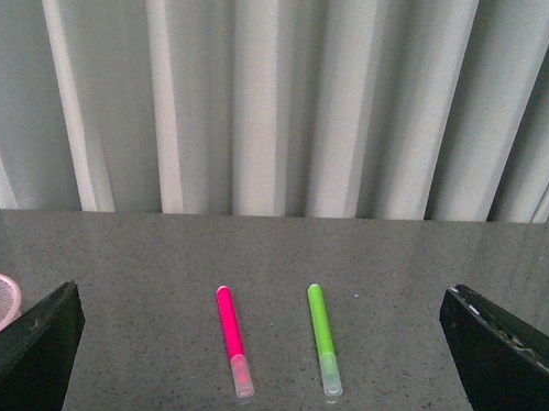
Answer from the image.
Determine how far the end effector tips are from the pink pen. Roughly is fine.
approx. 36 cm

